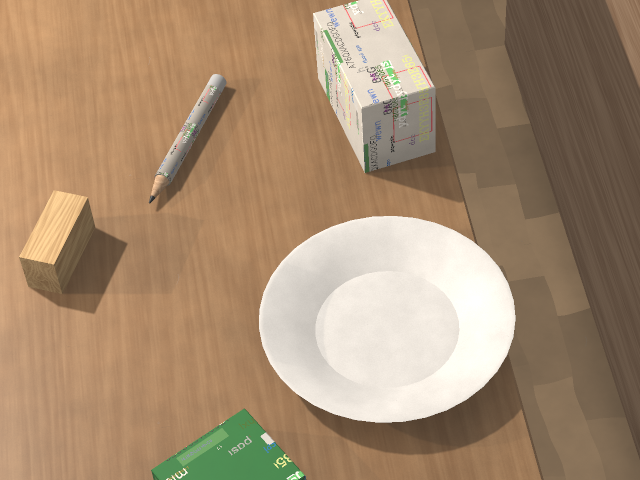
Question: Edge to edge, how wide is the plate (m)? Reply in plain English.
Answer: About 0.19 metres.

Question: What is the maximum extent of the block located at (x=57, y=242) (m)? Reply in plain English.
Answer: 0.08 metres, roughly.

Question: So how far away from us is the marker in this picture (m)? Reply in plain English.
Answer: 1.38 metres from the camera.

